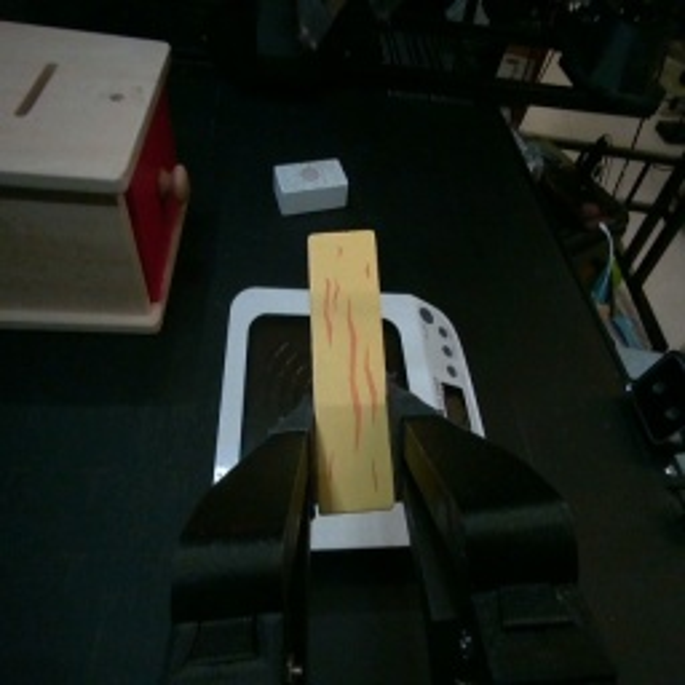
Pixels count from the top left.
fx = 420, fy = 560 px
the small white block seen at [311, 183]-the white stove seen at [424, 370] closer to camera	The white stove
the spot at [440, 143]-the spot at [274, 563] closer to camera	The spot at [274, 563]
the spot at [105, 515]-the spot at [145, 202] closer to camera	The spot at [105, 515]
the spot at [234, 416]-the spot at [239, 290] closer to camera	The spot at [234, 416]
